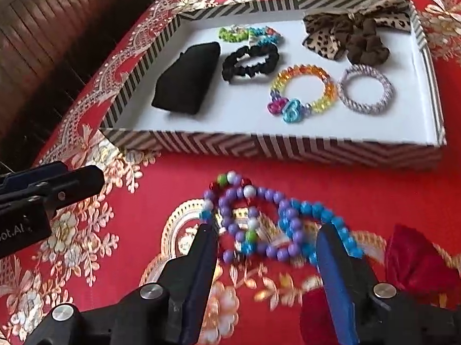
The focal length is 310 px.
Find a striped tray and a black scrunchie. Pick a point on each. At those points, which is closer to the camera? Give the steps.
Striped tray: pixel (318, 148), depth: about 22.6 cm
Black scrunchie: pixel (268, 50), depth: about 33.6 cm
Comparison: 22.6 < 33.6
Closer to the camera: striped tray
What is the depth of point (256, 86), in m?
0.318
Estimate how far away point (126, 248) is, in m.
0.249
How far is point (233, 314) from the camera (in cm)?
19.7
